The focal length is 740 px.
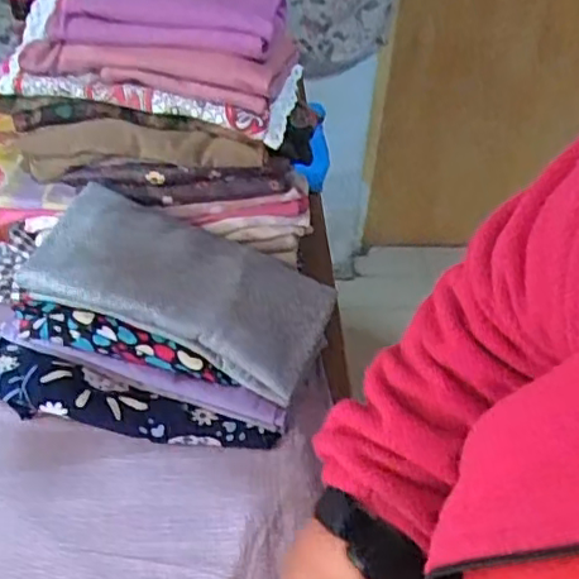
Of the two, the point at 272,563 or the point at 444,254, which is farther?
the point at 444,254

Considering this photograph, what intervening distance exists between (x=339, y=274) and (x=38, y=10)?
1.180m

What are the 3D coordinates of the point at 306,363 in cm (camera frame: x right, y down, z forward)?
(1.7, 7.5, 75.6)

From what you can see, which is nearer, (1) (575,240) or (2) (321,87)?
(1) (575,240)

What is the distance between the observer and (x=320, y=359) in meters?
0.773

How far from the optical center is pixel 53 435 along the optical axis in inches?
27.82

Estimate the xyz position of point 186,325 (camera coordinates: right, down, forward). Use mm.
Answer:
(-99, 35, 712)

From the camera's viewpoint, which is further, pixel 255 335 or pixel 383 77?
pixel 383 77

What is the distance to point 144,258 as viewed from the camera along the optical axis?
0.758m

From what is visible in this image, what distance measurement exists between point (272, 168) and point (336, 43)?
2.615ft

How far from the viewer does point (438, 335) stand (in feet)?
1.446

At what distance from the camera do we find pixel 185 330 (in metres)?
0.714

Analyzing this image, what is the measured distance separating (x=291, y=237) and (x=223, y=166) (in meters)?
0.111

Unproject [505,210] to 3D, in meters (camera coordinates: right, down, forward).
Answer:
(0.116, -0.043, 0.408)

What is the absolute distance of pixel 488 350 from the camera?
0.424 m

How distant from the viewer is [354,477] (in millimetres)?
435

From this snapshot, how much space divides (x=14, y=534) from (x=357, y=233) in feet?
4.638

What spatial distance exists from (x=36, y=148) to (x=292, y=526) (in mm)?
494

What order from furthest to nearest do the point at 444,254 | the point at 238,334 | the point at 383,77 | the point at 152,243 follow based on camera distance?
the point at 444,254, the point at 383,77, the point at 152,243, the point at 238,334

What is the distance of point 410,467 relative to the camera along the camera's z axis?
1.385ft

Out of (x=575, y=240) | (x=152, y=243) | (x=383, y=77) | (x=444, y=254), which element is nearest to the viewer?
(x=575, y=240)

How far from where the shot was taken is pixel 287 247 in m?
0.852

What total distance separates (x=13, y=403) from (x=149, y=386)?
5.35 inches
